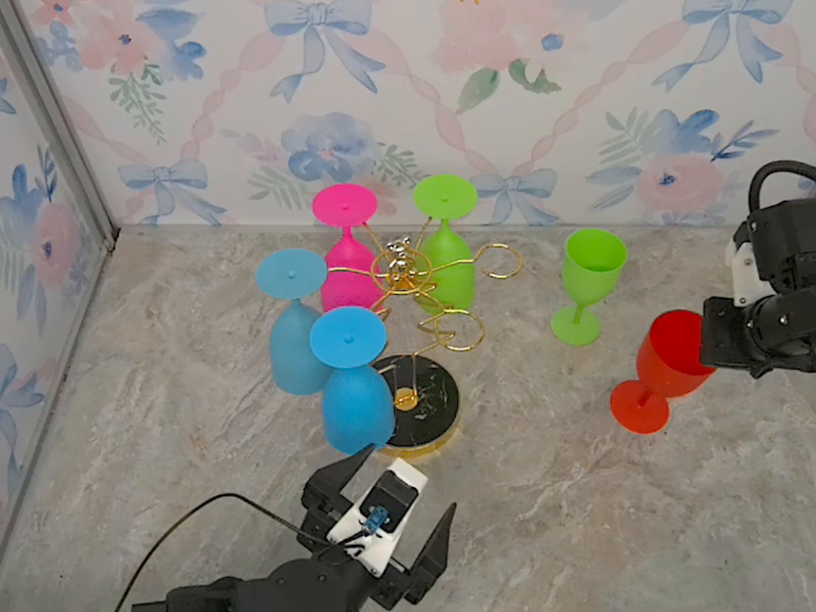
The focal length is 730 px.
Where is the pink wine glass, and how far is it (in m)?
(353, 277), 0.772 m
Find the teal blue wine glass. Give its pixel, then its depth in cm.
(294, 275), 77.3 cm
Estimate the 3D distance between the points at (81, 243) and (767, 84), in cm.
109.4
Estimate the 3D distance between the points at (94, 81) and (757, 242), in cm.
90.1
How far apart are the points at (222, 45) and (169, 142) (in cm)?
20.0
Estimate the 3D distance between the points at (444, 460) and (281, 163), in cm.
53.8
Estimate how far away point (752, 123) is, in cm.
111.0
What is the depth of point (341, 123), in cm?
111.3
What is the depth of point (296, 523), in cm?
91.5
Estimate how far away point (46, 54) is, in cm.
101.1
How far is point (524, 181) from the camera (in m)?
1.20
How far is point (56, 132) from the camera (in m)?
1.07
